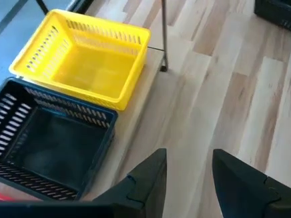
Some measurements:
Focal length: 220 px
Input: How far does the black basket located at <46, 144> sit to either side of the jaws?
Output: 18.8 centimeters left
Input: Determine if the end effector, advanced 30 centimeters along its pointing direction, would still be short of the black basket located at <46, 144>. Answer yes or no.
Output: no
